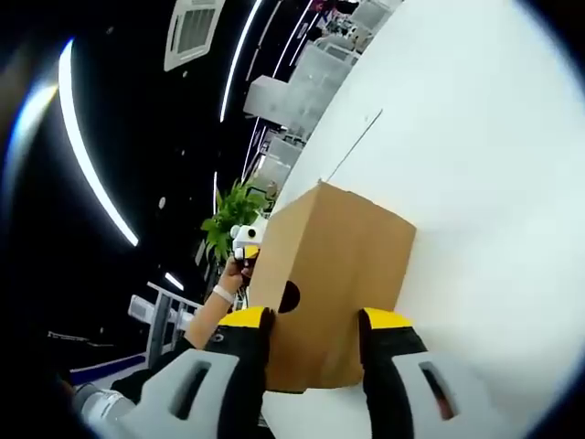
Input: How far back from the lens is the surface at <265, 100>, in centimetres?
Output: about 441.9 centimetres
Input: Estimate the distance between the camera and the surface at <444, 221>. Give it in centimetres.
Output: about 12.1 centimetres
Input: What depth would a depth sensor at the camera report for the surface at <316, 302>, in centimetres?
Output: about 10.9 centimetres
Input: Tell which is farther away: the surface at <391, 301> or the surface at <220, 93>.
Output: the surface at <220, 93>
